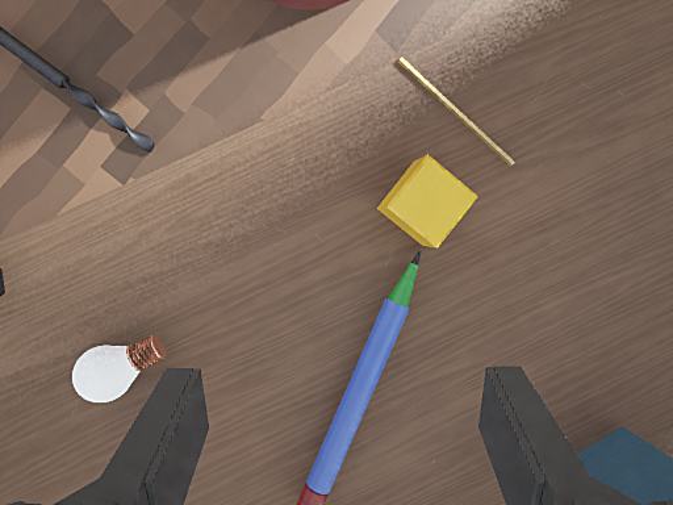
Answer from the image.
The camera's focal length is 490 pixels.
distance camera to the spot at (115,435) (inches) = 9.1
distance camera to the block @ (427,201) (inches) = 8.1
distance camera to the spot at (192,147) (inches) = 8.9
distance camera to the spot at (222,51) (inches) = 8.9
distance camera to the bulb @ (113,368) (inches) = 8.2
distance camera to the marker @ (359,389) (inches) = 8.9
